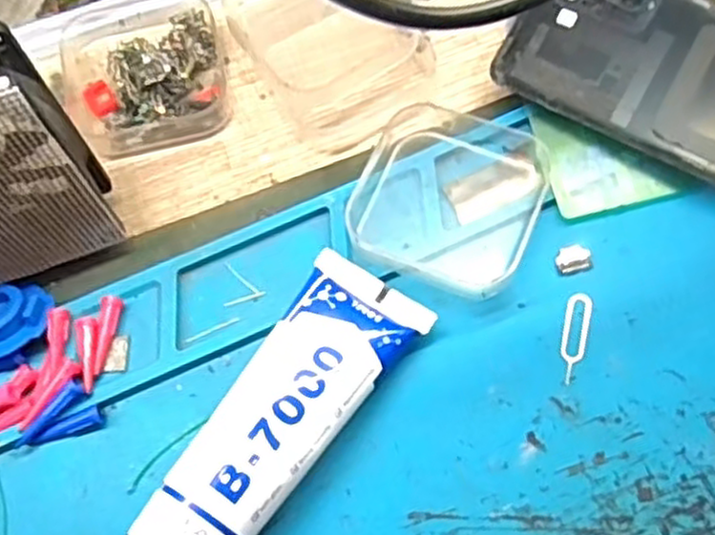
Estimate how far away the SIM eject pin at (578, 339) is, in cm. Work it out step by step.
Edges: (582, 292), (567, 385)
True size ~ 3.2 cm
Size in pixels = sqrt((582 - 567)**2 + (385 - 292)**2) = 94 px
Focal length ~ 750 px
Distance from the camera = focal length * true size / size in pixels = 750 * 3.2 / 94 = 25.5 cm
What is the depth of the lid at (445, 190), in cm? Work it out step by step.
Edges: (362, 171), (533, 231)
True size ~ 6.5 cm
Size in pixels = sqrt((533 - 362)**2 + (231 - 171)**2) = 181 px
Distance from the camera = focal length * true size / size in pixels = 750 * 6.5 / 181 = 26.9 cm
